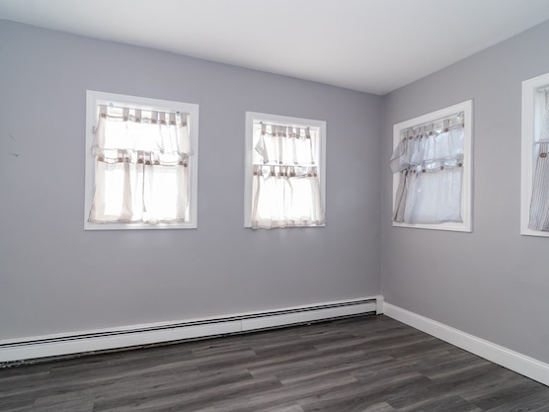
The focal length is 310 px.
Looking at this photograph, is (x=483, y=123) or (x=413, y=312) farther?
(x=413, y=312)

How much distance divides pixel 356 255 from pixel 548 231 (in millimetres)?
1860

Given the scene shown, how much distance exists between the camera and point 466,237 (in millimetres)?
2981

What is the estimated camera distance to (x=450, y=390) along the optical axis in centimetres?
225

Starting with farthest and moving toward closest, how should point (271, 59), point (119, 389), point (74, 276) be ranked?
1. point (271, 59)
2. point (74, 276)
3. point (119, 389)

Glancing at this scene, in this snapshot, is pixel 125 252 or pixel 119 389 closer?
pixel 119 389

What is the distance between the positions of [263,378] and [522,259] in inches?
89.8

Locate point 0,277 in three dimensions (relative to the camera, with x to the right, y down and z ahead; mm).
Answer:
(-2176, 563, 2415)

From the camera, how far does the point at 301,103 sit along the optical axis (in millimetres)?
3532

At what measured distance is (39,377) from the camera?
2262 mm

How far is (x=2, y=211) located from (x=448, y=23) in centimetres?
385

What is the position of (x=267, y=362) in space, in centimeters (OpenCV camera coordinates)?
(-6, 131, 261)

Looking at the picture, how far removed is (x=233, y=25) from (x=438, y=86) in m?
2.22

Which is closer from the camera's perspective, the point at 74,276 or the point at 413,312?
the point at 74,276

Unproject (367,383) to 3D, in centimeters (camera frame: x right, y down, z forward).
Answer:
(69, 132, 231)

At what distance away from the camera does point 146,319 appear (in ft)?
9.32

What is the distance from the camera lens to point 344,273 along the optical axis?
3760 mm

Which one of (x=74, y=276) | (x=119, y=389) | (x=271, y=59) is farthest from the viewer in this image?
(x=271, y=59)

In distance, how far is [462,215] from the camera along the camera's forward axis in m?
3.03

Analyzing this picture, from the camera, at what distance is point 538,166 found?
7.97 ft

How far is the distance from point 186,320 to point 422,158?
3.00 m

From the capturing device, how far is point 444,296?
125 inches

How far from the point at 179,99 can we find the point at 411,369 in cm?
314
